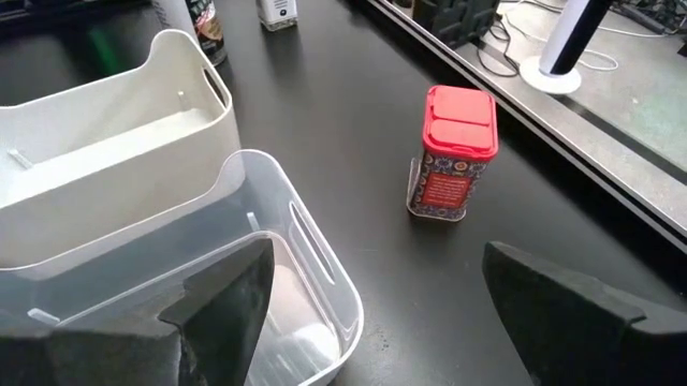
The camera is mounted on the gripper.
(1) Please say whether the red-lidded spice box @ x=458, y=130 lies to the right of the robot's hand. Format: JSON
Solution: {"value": true}
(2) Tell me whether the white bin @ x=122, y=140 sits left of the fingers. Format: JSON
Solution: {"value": true}
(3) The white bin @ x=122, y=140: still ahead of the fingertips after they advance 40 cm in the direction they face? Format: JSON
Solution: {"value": false}
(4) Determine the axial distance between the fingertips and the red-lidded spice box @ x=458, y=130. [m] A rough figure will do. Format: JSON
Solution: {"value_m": 0.13}
